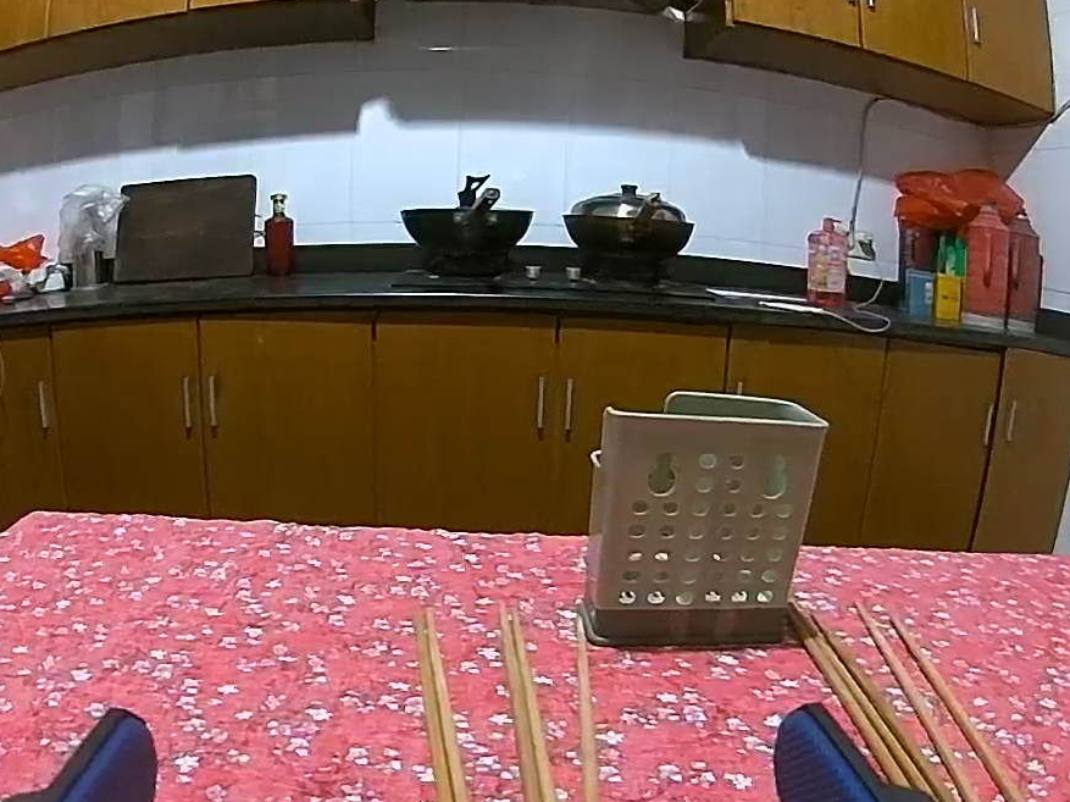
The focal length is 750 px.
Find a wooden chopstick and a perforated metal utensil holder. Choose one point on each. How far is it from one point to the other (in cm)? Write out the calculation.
Wooden chopstick: at (990, 756), depth ≈ 31.4 cm
Perforated metal utensil holder: at (704, 486), depth ≈ 41.3 cm
Gap across the image ≈ 20.4 cm
Depth gap = 41.3 − 31.4 = 9.9 cm
Total distance = √(gap across the image² + depth gap²) = √(20.4² + 9.9²) = 22.7 cm
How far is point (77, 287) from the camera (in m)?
1.90
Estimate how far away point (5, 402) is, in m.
1.52
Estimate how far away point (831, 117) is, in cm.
187.3
